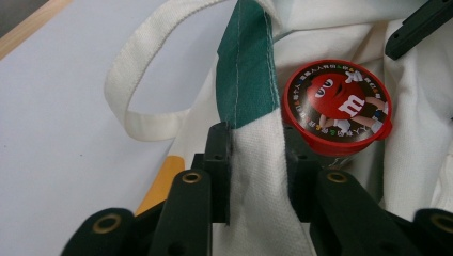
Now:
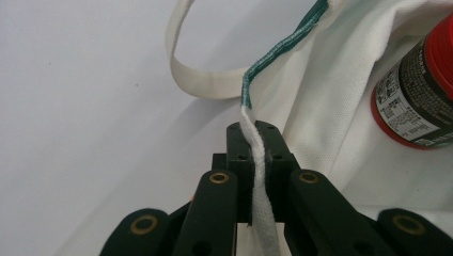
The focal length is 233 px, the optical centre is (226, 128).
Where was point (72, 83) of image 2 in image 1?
[26, 161]
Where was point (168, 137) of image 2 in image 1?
[109, 198]
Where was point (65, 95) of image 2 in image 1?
[20, 173]
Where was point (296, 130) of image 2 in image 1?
hidden
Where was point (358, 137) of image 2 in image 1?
hidden
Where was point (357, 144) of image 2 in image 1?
hidden
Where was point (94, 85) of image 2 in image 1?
[46, 161]
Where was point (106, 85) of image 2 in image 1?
[56, 159]
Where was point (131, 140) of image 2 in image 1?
[78, 205]
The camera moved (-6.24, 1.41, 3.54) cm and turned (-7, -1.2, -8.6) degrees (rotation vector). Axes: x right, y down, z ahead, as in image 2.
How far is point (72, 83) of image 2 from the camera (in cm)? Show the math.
Same point in image 1: (26, 161)
Lens distortion: small
With the camera's turn undone = (26, 161) rotated by (7, 1.2, 8.6) degrees = (34, 103)
Shift in x = 34 - 72 = -38 px
Pixels from centre = 34 - 226 = -192 px
Depth = (focal length · move right - pixels from centre · move ahead) / shift = (233 · (-6.24) - (-192) · 3.54) / (-38) = (-1453.92 - (-679.68)) / (-38) = -774.24 / (-38) = 20.4 cm
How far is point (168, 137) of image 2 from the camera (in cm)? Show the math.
Same point in image 1: (109, 198)
Lens distortion: small
With the camera's turn undone = (109, 198) rotated by (7, 1.2, 8.6) degrees = (111, 150)
Shift in x = 111 - 168 = -57 px
Pixels from centre = 111 - 226 = -115 px
Depth = (focal length · move right - pixels from centre · move ahead) / shift = (233 · (-6.24) - (-115) · 3.54) / (-57) = (-1453.92 - (-407.1)) / (-57) = -1046.82 / (-57) = 18.4 cm
